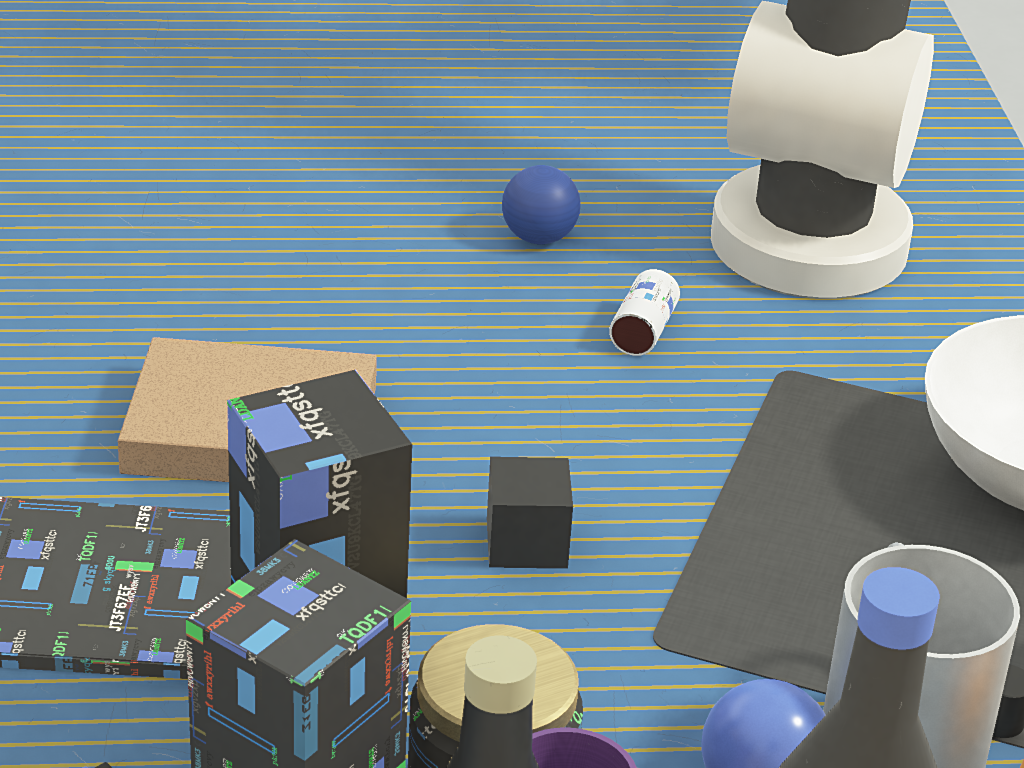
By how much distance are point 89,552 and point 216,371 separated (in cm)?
17.7

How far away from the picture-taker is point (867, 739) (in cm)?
95.2

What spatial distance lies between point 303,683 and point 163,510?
0.41m

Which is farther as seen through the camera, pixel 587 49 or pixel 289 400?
pixel 587 49

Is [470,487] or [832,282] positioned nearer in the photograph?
[470,487]

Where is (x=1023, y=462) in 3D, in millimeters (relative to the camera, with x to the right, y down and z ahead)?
(327, 50, 1505)

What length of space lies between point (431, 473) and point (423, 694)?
330 millimetres

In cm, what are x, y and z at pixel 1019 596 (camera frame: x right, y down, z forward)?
(30.2, 12.6, 140.1)

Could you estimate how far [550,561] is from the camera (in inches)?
55.05

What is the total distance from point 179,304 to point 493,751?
0.69m

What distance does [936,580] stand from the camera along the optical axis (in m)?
1.27

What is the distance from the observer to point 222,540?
1.39 m

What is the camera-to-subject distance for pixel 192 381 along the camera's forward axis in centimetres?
149.3

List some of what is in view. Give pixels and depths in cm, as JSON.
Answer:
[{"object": "cube", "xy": [529, 512], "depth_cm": 137.6}, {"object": "battery", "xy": [644, 312], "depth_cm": 157.7}]

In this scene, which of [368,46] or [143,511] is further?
[368,46]

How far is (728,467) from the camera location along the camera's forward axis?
149.3cm

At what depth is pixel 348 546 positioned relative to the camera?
116.6cm

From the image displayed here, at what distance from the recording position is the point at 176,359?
4.962ft
